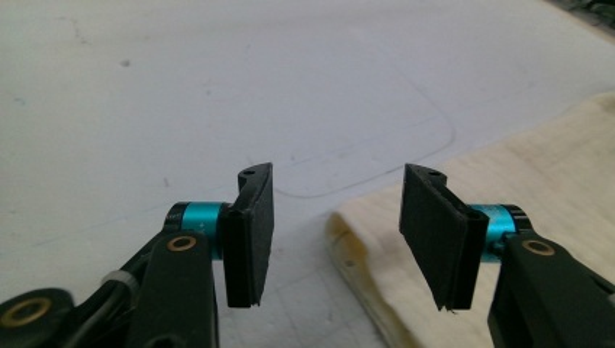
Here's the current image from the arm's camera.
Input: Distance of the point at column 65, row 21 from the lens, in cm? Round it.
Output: 22 cm.
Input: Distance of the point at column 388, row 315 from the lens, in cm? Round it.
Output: 13 cm.
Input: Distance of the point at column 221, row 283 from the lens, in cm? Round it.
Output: 11 cm.
